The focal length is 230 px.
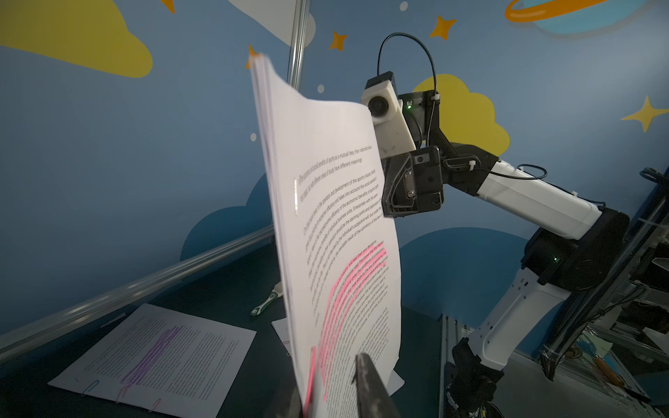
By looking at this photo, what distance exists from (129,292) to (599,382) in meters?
1.290

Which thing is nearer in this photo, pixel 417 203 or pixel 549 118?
pixel 417 203

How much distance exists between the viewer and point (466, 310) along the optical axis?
76.8 centimetres

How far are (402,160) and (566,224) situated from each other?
29.8 centimetres

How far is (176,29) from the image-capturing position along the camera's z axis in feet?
1.534

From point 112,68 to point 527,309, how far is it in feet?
2.700

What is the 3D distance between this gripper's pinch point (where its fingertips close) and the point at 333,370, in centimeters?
5.9

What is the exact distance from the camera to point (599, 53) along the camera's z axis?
0.525m

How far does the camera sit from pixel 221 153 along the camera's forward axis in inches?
25.70

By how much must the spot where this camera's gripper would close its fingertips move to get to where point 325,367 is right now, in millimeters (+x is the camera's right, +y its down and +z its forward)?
(-3, 21, 33)

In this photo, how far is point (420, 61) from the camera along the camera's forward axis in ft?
2.178

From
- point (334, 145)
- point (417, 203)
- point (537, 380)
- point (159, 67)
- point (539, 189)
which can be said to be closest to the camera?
point (334, 145)

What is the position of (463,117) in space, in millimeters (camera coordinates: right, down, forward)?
(372, -287, 651)

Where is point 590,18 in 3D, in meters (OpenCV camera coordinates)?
(0.572, -0.434, 0.520)

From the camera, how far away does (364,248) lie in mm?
188

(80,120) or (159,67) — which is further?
(159,67)

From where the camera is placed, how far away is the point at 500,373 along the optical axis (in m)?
0.467

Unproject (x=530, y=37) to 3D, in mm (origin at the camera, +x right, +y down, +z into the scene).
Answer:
(480, -427, 563)

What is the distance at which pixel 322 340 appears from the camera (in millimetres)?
120

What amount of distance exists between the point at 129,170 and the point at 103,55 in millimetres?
183

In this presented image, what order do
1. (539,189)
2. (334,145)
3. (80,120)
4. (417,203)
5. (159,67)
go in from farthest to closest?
(159,67) > (80,120) > (539,189) > (417,203) > (334,145)

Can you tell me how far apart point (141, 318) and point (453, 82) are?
38.29 inches

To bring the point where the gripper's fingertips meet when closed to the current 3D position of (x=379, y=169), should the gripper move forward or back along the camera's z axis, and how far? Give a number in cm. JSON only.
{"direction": "forward", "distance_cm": 12.6}

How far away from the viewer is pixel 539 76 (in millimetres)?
572

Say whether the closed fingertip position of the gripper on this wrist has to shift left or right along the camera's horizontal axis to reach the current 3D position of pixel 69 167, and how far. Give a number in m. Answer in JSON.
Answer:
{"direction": "left", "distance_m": 0.443}

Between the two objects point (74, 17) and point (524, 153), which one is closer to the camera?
point (74, 17)

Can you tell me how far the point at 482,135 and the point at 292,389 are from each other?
76.9cm
